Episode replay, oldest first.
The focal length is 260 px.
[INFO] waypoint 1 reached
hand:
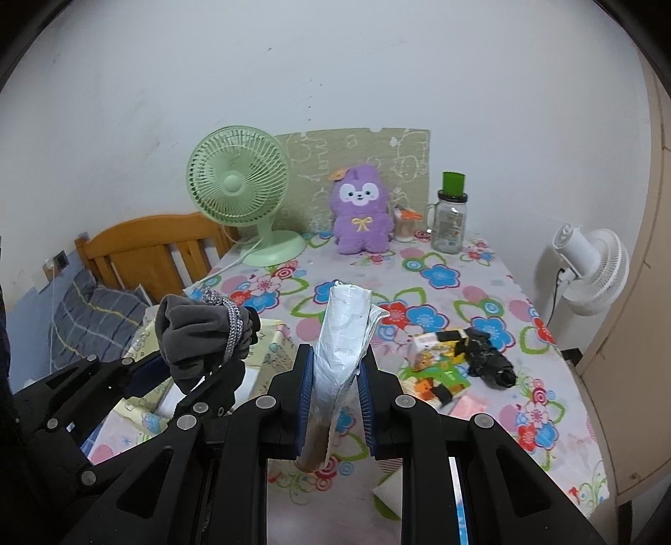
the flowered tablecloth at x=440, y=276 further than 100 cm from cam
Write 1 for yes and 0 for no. 0
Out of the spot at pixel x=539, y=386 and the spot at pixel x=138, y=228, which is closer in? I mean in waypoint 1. the spot at pixel x=539, y=386
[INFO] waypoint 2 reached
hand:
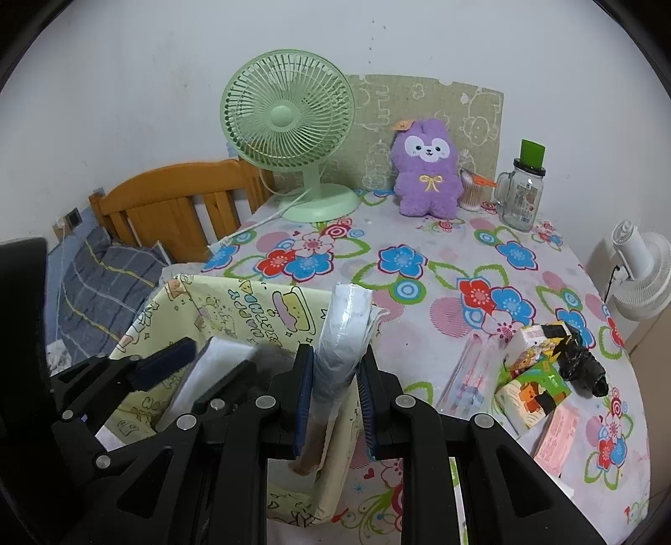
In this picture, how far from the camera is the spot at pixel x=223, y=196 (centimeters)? 65.5 cm
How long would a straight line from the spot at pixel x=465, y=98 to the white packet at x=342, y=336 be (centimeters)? 58.9 cm
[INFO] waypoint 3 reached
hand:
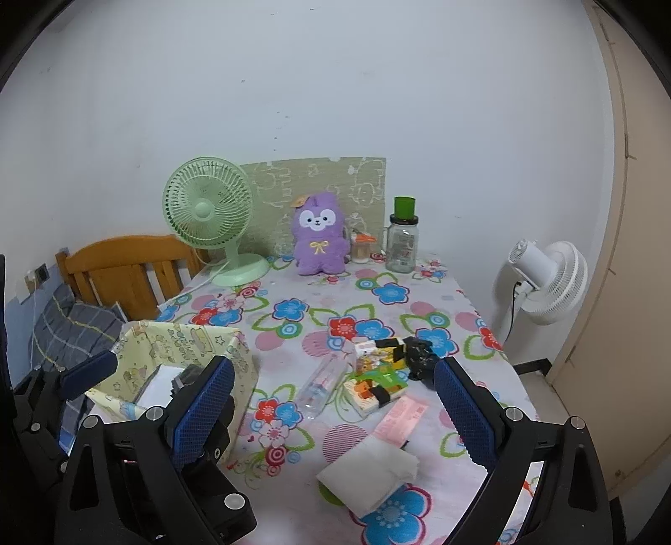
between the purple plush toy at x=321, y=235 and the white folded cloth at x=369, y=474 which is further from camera the purple plush toy
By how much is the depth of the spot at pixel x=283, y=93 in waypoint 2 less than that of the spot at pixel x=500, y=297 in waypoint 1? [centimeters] 12.0 cm
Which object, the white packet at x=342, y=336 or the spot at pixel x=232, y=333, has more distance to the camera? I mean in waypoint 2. the spot at pixel x=232, y=333
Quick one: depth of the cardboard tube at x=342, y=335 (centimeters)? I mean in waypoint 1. 10.7 cm
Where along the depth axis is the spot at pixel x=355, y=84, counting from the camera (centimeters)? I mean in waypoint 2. 43.3 cm
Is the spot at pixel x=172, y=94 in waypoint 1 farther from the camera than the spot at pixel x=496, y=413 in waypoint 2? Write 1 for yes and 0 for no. 1
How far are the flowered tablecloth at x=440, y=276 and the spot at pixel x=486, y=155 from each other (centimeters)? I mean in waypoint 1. 38.7 cm
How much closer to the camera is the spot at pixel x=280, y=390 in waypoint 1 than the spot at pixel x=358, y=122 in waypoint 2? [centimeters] 40.9 cm
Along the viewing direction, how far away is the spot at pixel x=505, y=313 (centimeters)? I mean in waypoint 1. 38.4 cm
